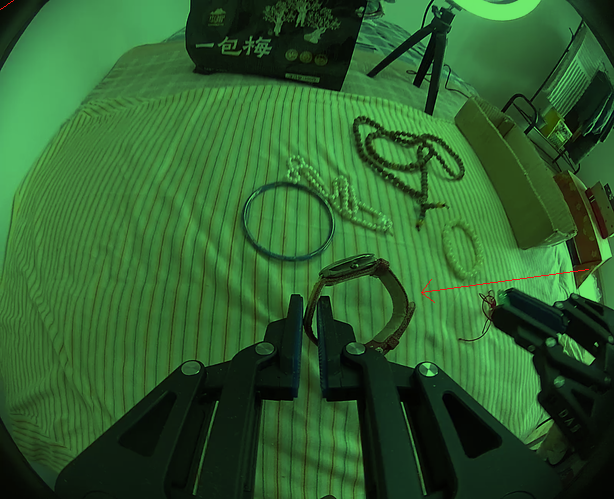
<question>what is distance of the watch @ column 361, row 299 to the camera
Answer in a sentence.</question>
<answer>I'd say 162 mm.</answer>
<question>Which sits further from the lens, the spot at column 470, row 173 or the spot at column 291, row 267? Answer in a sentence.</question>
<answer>That would be the spot at column 470, row 173.</answer>
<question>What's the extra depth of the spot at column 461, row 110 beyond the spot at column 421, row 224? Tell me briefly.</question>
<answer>About 95 mm.</answer>
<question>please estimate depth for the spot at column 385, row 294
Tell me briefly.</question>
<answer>About 166 mm from the camera.</answer>
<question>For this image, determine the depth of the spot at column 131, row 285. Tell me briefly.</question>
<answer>About 134 mm.</answer>
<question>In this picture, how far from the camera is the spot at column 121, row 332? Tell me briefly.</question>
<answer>Somewhere near 119 mm.</answer>
